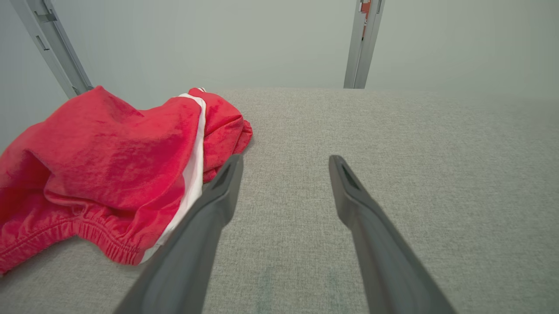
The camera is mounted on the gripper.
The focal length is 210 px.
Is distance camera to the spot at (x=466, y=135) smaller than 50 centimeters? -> Yes
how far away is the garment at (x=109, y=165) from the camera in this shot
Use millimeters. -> It's roughly 161 millimeters from the lens.
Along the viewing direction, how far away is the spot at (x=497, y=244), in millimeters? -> Approximately 167 millimeters.
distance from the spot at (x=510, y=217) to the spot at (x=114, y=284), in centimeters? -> Approximately 34.0 centimeters.
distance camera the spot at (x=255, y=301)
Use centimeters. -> I'd estimate 14.9 centimeters.
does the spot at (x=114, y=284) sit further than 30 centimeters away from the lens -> No
